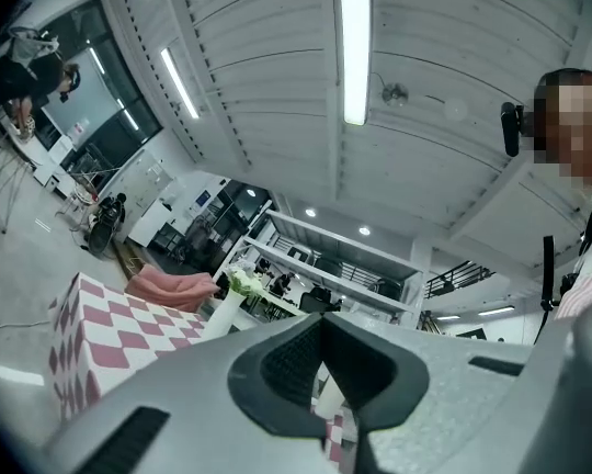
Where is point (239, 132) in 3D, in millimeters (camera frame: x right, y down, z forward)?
(-1064, -1873, 2664)

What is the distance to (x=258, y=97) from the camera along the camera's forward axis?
186.4 cm

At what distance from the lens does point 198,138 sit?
3.458 meters

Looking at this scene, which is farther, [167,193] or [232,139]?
[167,193]

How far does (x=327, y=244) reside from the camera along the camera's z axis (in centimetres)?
203.8

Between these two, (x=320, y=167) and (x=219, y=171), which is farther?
(x=219, y=171)

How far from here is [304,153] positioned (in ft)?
7.844

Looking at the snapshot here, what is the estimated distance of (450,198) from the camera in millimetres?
1595

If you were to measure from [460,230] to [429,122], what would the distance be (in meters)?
1.558

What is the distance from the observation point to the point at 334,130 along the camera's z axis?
1.596m

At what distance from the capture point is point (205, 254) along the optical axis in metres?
5.489

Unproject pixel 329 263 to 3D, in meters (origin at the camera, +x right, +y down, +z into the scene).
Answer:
(0.361, 0.296, 1.764)

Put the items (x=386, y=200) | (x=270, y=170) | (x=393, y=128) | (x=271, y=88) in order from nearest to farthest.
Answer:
1. (x=393, y=128)
2. (x=271, y=88)
3. (x=386, y=200)
4. (x=270, y=170)

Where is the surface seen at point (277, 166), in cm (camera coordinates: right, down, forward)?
(-36.0, -132.7, 298.1)

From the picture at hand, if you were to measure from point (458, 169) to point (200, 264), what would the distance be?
676.9 centimetres

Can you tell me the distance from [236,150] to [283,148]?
1.075 meters

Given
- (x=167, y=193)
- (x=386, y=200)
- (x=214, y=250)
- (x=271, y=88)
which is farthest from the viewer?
(x=214, y=250)

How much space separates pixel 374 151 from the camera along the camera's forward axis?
1.765m

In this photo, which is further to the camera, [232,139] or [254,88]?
[232,139]

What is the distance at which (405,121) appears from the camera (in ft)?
4.095

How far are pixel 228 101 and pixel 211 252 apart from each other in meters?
4.837

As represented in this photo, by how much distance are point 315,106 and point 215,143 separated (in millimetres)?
2673

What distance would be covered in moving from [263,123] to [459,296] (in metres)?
6.733
